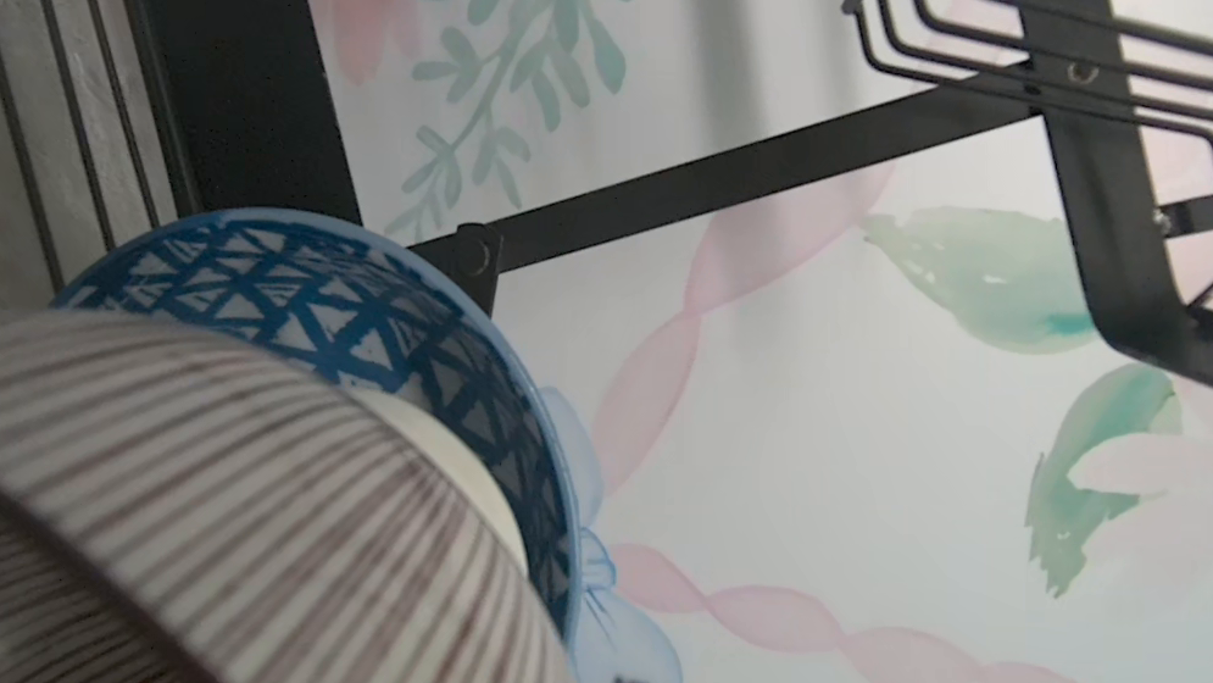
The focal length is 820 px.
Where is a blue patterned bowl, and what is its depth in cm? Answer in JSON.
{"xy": [322, 278], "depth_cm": 15.0}
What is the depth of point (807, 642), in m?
0.326
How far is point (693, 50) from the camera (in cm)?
27.8
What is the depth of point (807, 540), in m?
0.316
